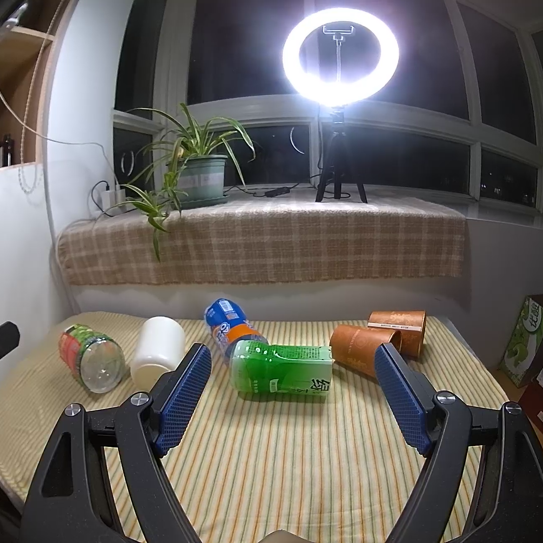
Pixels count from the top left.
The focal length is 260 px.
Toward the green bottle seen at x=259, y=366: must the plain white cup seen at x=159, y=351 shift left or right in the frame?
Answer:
Right
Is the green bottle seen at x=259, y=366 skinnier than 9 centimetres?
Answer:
Yes
